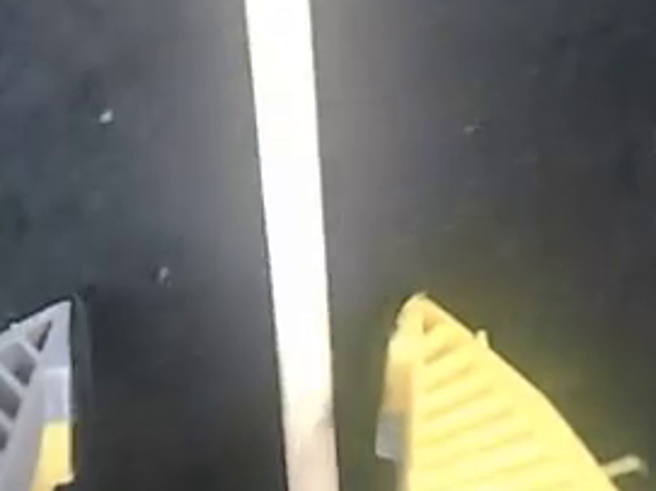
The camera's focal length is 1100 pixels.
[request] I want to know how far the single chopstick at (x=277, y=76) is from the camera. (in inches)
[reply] 4.3 in
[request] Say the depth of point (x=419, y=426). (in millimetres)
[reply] 106 mm
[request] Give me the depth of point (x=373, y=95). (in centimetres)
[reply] 11.1 cm
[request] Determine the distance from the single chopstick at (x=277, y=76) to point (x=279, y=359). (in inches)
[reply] 1.3 in
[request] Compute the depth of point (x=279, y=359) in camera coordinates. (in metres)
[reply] 0.124 m
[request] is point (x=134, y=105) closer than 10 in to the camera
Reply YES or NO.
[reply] YES
